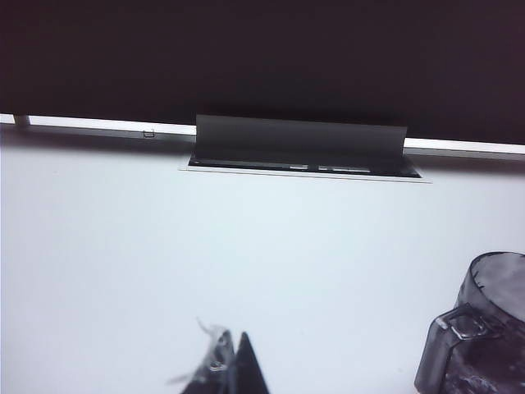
Q1. By how much, and which way, is the cup near column 481, row 336 off to the side of the gripper (cm)?
A1. right 12.7

Q2. Would the cup near column 481, row 336 remain out ahead of the end effector after it moves 3 cm forward? Answer yes or no.
A2. yes

